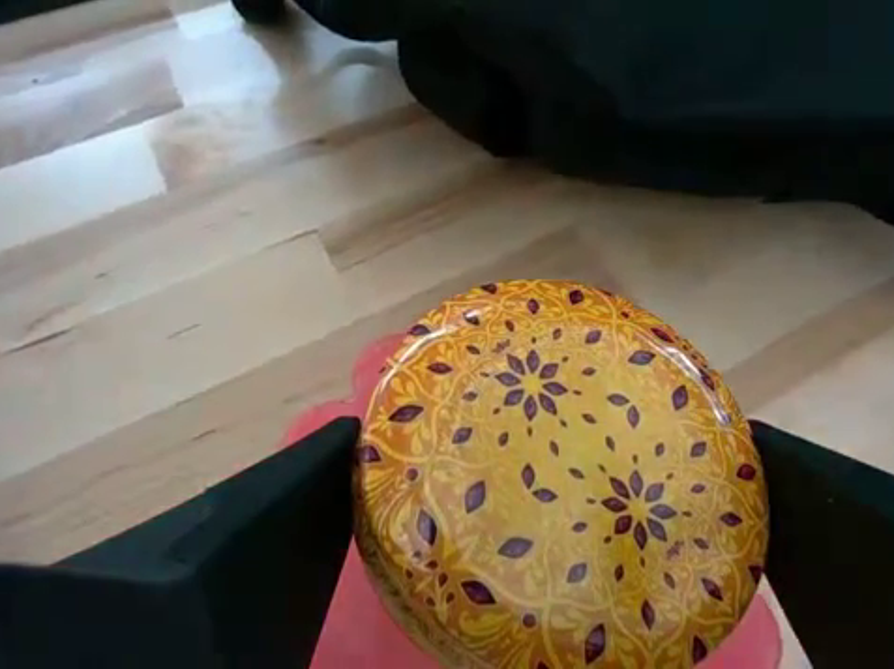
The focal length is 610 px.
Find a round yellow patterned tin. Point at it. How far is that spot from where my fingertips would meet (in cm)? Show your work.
Where the fingertips would meet: pixel (530, 443), depth ≈ 11.0 cm
Round yellow patterned tin: pixel (563, 471), depth ≈ 7.9 cm
Ahead = object depth - fingertip depth = 7.9 - 11.0 = -3.1 cm
Right of the fingertips ≈ 0.1 cm
Down from the fingertips ≈ -0.2 cm
Total distance = sqrt(ahead^2 + right^2 + down^2) = sqrt((-3.1)^2 + 0.1^2 + (-0.2)^2) = 3.1 cm
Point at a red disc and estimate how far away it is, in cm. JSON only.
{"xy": [368, 623], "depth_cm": 14.5}
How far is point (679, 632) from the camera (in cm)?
7.2
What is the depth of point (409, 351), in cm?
9.1
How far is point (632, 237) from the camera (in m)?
0.210
